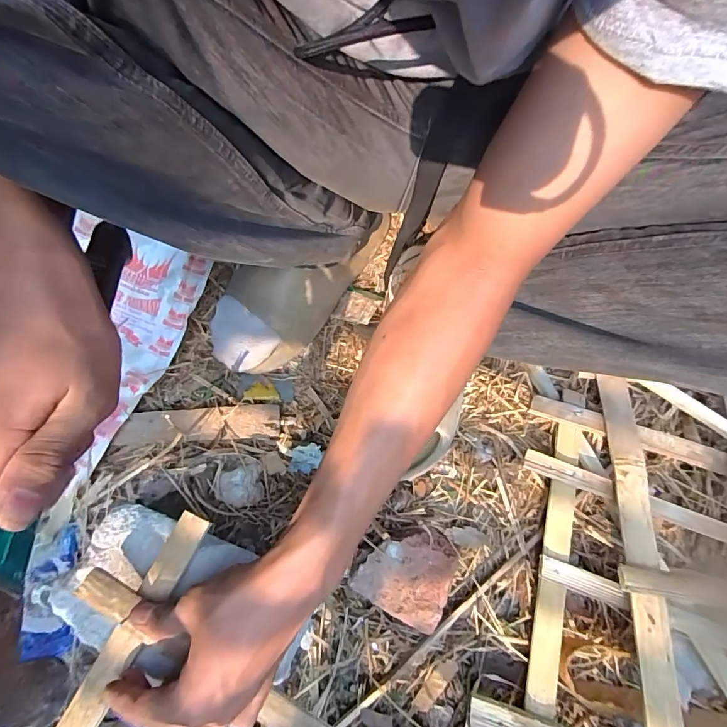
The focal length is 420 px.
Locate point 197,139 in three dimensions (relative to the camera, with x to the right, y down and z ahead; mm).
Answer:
(-92, -123, 233)

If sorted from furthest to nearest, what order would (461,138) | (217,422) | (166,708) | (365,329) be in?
1. (365,329)
2. (217,422)
3. (461,138)
4. (166,708)

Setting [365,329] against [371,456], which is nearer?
[371,456]

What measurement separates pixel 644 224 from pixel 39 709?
40.8 cm

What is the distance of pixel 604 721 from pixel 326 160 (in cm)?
50.7

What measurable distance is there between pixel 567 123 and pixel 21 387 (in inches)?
10.82

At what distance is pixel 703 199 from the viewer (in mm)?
229

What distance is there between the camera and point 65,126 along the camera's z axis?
185mm

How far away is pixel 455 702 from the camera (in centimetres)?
34.7

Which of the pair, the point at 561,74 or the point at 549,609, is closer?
the point at 561,74

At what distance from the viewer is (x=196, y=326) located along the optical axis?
474mm

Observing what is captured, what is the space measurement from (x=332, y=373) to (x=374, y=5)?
31.8 centimetres

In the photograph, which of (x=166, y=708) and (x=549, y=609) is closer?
(x=166, y=708)

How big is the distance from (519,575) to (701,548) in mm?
183

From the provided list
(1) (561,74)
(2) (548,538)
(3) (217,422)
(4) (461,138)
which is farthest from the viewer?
(3) (217,422)

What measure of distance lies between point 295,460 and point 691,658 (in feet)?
1.28

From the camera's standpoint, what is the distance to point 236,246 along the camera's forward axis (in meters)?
0.32

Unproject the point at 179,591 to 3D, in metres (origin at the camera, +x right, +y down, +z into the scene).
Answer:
(-0.145, 0.179, 0.319)

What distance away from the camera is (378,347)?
0.934 feet

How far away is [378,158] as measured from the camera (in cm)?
34.7

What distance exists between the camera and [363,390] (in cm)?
28.0

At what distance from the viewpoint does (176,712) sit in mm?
235

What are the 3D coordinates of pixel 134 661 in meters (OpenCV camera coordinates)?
(-0.169, 0.220, 0.298)
